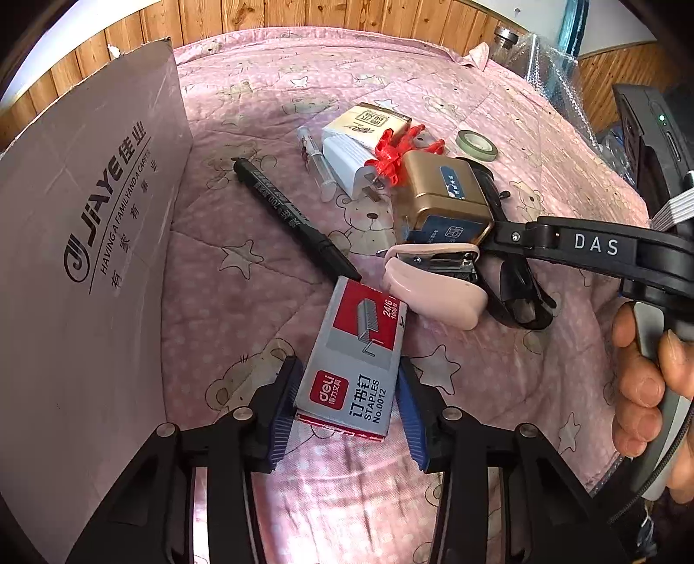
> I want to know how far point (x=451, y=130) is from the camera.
25 cm
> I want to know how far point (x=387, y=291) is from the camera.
14 cm
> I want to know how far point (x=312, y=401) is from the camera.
9 cm
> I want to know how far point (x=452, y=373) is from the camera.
13 cm
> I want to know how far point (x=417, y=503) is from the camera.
10 cm
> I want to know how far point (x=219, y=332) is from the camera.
13 cm
